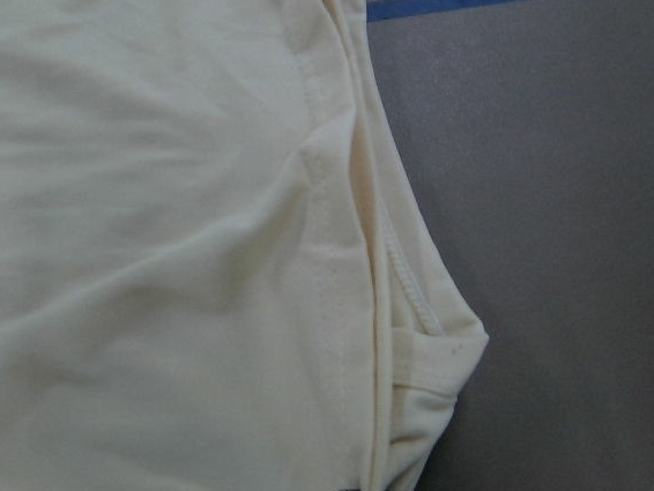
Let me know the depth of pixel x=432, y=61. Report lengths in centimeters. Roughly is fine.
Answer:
22
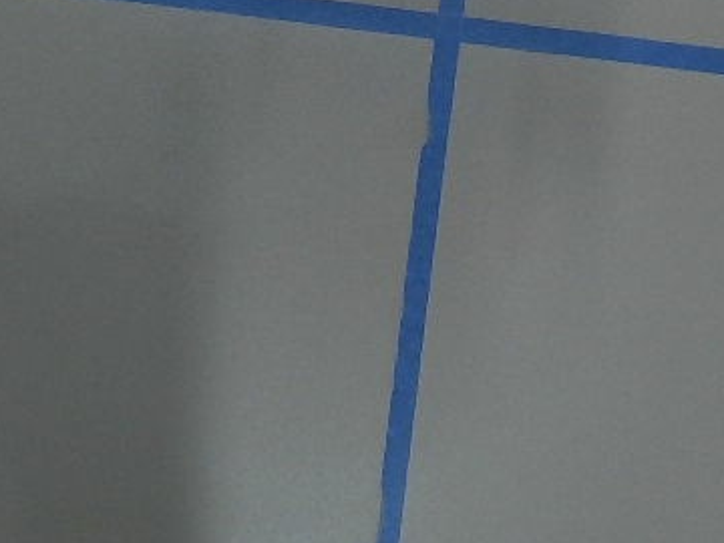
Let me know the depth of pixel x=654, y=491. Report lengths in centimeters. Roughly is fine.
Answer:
37
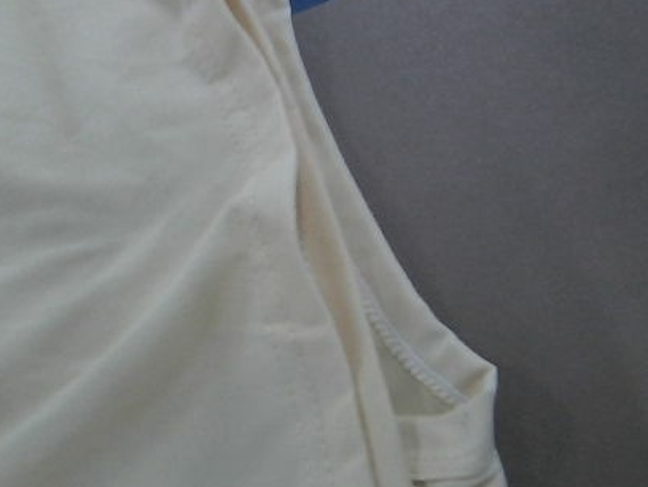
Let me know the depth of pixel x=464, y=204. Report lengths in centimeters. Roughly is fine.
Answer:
22
